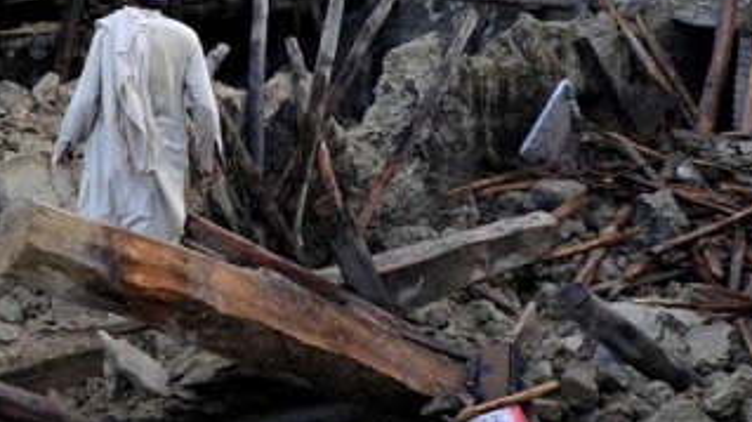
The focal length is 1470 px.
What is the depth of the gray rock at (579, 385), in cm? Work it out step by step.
Edge pixels: (580, 361), (580, 408)
True size ≈ 15.4 cm
Apparent size = 408 - 361 = 47 px
Depth = focal length × true size / apparent size = 1470 × 15.4 / 47 = 481.7 cm
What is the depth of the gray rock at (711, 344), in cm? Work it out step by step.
Edge pixels: (685, 344), (731, 344)
True size ≈ 18.9 cm
Apparent size = 731 - 685 = 46 px
Depth = focal length × true size / apparent size = 1470 × 18.9 / 46 = 604.0 cm
